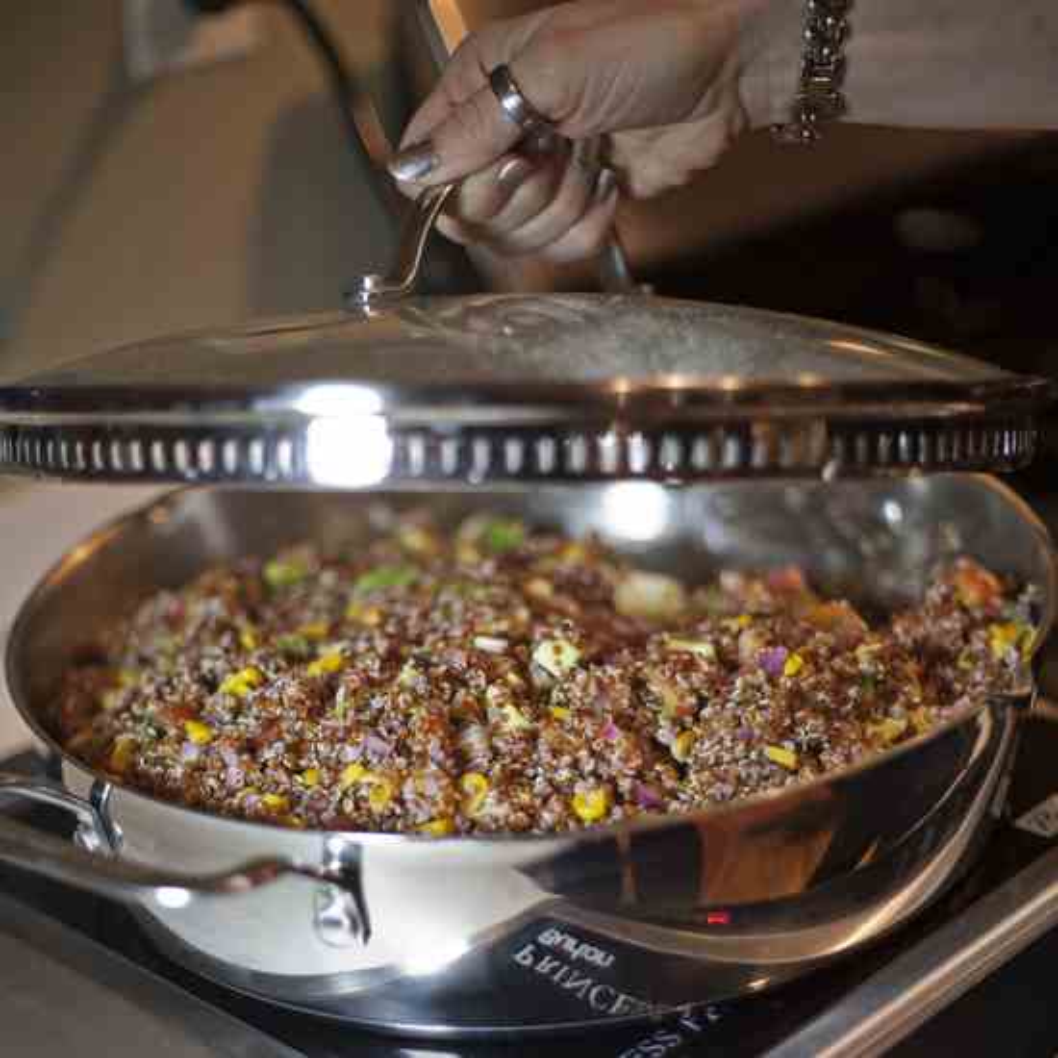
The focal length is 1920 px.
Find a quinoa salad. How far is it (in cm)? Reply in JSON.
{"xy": [520, 685], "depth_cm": 53.8}
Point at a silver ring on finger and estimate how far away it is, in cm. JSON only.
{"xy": [516, 102], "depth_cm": 53.5}
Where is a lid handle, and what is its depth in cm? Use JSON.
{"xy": [424, 229], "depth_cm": 53.3}
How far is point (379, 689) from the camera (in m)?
0.537
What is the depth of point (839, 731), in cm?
51.8
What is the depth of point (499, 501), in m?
0.739
